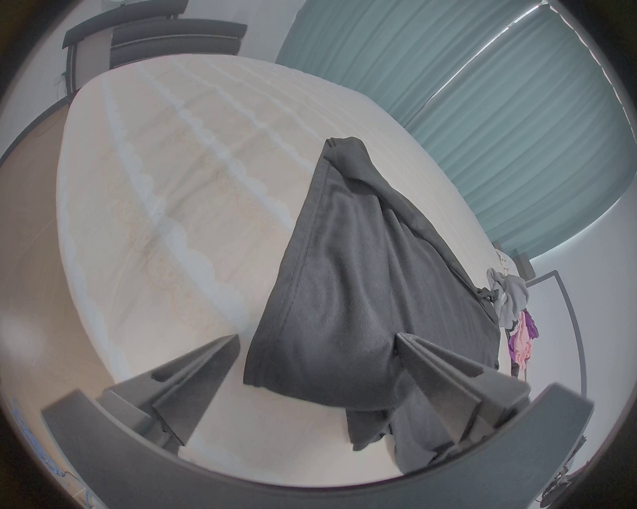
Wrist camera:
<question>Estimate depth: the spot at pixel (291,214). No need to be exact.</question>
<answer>14 centimeters</answer>
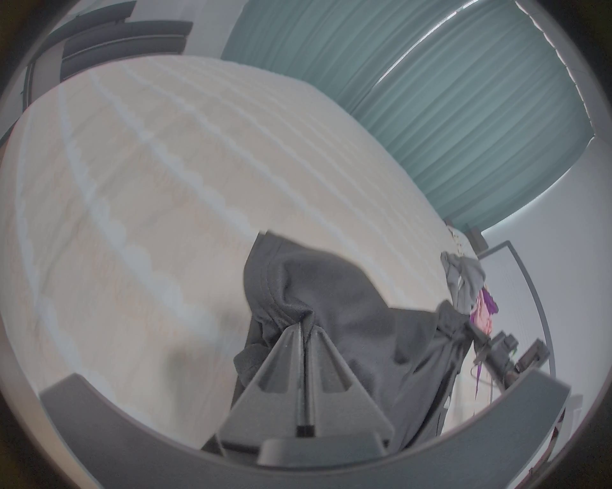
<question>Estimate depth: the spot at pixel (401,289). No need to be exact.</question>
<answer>23 centimeters</answer>
